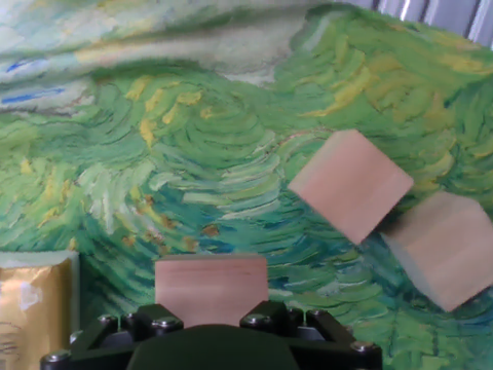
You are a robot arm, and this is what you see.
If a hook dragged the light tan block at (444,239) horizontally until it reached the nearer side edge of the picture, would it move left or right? right
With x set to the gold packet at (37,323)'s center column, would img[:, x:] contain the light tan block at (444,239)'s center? yes
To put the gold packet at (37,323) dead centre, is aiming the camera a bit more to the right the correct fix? no
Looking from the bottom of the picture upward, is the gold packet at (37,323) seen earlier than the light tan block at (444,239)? yes
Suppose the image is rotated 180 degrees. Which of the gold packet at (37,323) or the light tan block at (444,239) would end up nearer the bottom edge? the light tan block
